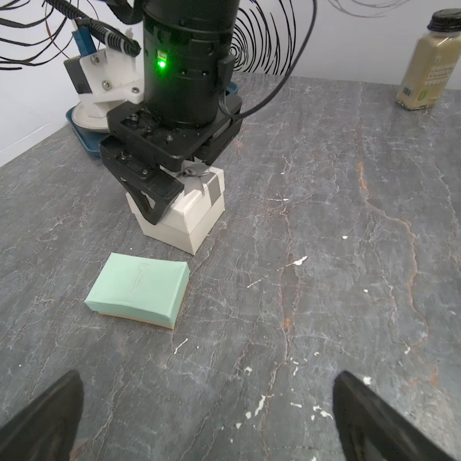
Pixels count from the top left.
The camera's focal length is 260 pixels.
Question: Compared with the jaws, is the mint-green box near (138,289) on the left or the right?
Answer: left

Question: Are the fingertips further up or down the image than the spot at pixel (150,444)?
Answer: up

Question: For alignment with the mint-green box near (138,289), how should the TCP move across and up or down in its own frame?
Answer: 6.2 cm to the left, 5.5 cm down

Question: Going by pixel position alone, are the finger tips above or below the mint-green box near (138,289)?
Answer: below

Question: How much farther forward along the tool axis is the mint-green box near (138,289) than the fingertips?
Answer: about 11.7 cm

